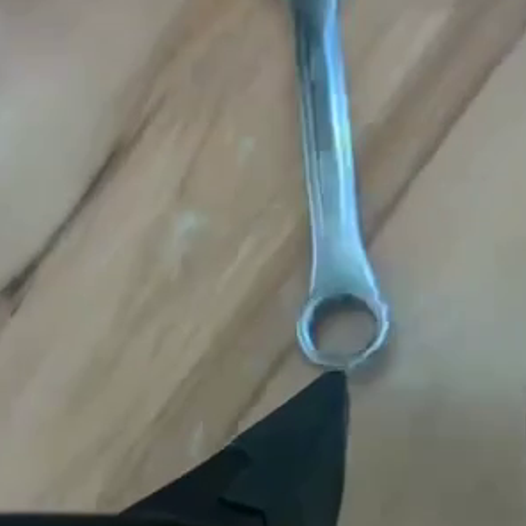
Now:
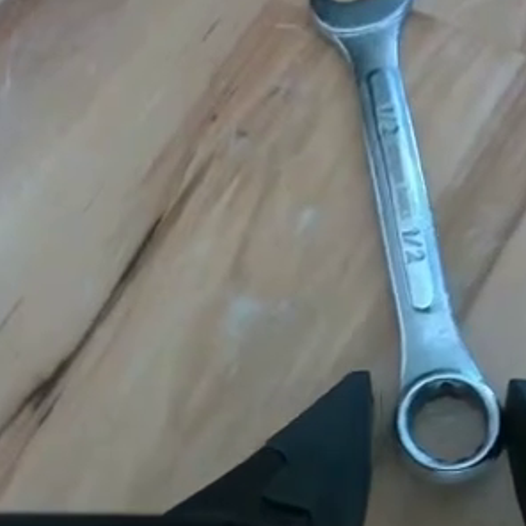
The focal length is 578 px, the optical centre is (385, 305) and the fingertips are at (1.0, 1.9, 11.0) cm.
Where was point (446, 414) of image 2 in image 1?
[346, 318]
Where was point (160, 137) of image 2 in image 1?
[127, 69]
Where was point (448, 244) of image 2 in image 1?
[367, 172]
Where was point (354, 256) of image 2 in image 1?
[285, 180]
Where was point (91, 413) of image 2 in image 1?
[53, 309]
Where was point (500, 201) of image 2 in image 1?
[418, 135]
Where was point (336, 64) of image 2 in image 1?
[280, 14]
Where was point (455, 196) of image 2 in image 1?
[378, 130]
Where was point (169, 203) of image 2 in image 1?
[131, 130]
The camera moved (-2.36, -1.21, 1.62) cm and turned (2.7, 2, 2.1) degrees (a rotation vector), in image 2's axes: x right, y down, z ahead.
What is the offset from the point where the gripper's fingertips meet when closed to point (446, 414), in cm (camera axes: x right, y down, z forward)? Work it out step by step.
Same point in image 1: (346, 318)
Lens distortion: small
Corrected for the turn = (346, 318) rotated by (-2.7, -2, -2.1) degrees = (327, 347)
Parallax in x = 327 - 446 = -119 px
Pixels from centre = 327 - 385 = -58 px
Depth = (focal length * move right - pixels from centre * move ahead) / parallax = (578 * (-2.36) - (-58) * 1.62) / (-119) = (-1364.08 - (-93.96)) / (-119) = -1270.12 / (-119) = 10.7 cm
Right of the camera = (x - centre x) * depth / focal length = (446 - 385) * 10.7 / 578 = 1.1 cm
Down from the camera = (y - centre y) * depth / focal length = (414 - 305) * 10.7 / 578 = 2.0 cm
Offset = (right, down, depth) - fingertips = (1.1, 2.0, 10.7) - (1.0, 1.9, 11.0) = (0.1, 0.1, -0.3) cm
Would the fingertips close on that exact spot? yes
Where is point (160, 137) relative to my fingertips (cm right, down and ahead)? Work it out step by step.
Same point in image 1: (127, 69)
Lens distortion: small
Corrected for the turn = (127, 69) rotated by (-2.7, -2, -2.1) degrees = (99, 106)
Parallax in x = 99 - 160 = -61 px
Pixels from centre = 99 - 385 = -286 px
Depth = (focal length * move right - pixels from centre * move ahead) / parallax = (578 * (-2.36) - (-286) * 1.62) / (-61) = (-1364.08 - (-463.32)) / (-61) = -900.76 / (-61) = 14.8 cm
Right of the camera = (x - centre x) * depth / focal length = (160 - 385) * 14.8 / 578 = -5.8 cm
Down from the camera = (y - centre y) * depth / focal length = (137 - 305) * 14.8 / 578 = -4.3 cm
Offset = (right, down, depth) - fingertips = (-5.8, -4.3, 14.8) - (1.0, 1.9, 11.0) = (-6.8, -6.2, 3.8) cm
Would the fingertips close on that exact spot? no
